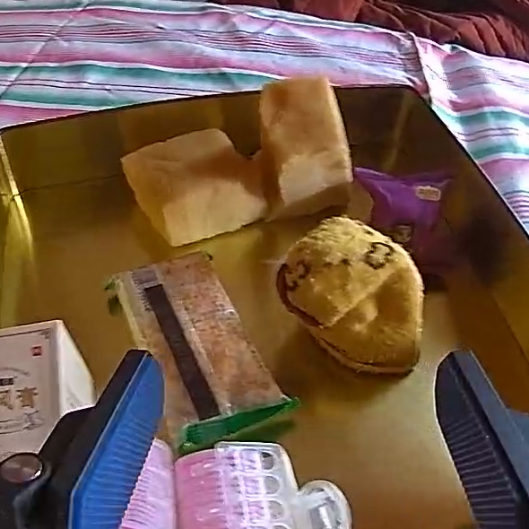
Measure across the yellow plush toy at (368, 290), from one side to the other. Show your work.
Actual span ≈ 5.9 cm
Edge pixels: (316, 343), (407, 252)
Apparent span = √((407 - 316)² + (343 - 252)²) = 129 px
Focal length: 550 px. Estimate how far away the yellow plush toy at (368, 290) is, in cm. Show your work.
Distance from the camera = focal length × actual span / apparent span = 550 × 5.9 / 129 = 25.2 cm
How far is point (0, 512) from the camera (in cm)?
6.2
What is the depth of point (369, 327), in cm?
23.8
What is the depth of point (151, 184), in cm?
30.2
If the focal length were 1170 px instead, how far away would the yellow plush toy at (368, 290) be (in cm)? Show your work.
Distance from the camera = focal length × actual span / apparent span = 1170 × 5.9 / 129 = 53.5 cm
